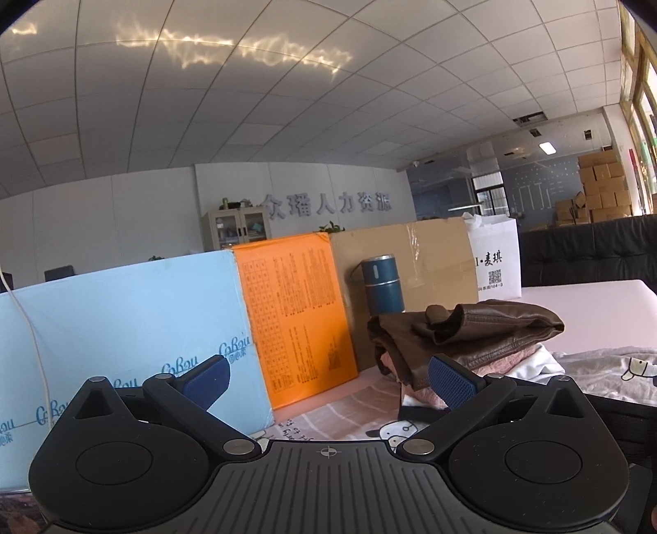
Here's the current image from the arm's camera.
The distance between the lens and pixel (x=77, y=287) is 0.25 metres.
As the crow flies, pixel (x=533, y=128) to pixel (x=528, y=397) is 5.64 metres.
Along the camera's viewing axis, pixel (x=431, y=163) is 5.72 metres out.
